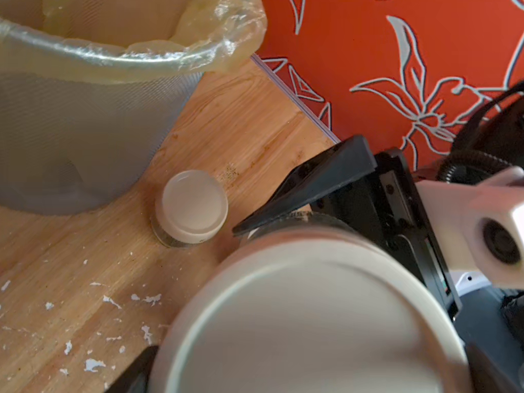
Q1. Quick one: lateral offset from the jaws to the lid seen at (189,206)?
[1] left by 14.2 cm [2] right by 14.2 cm
A1. 1

Q2. Along the approach direction, how far must the gripper still advance to reach the lid seen at (189,206)?
[1] 18.0 cm [2] 28.2 cm
A2. 2

